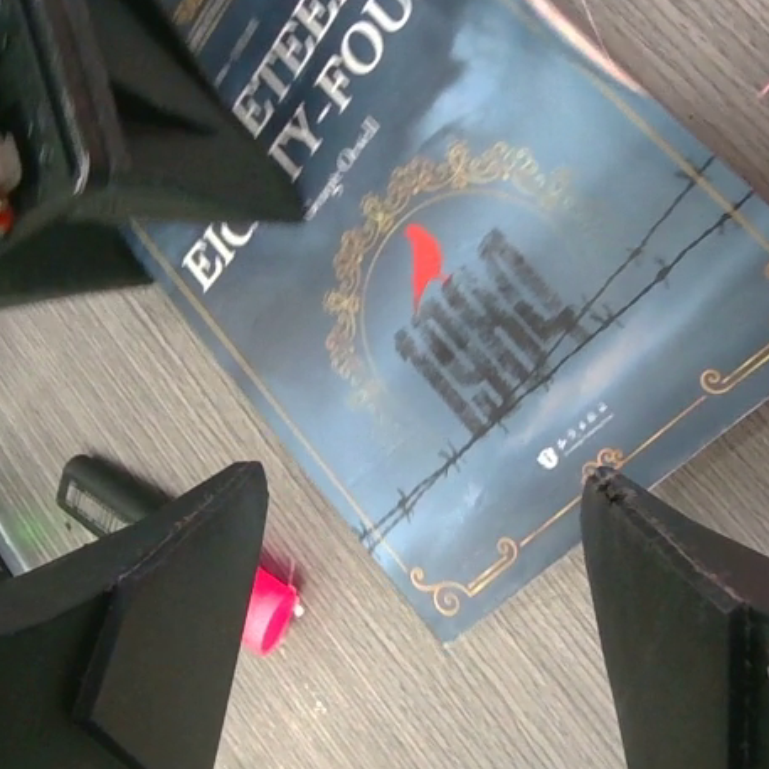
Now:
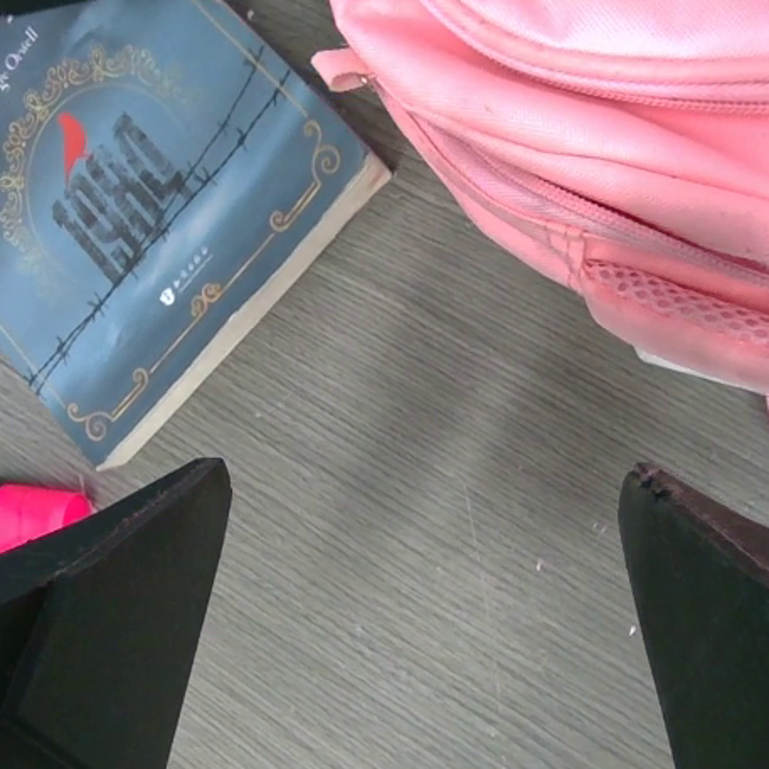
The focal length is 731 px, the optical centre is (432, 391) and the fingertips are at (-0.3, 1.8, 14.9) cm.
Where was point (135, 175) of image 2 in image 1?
[508, 307]
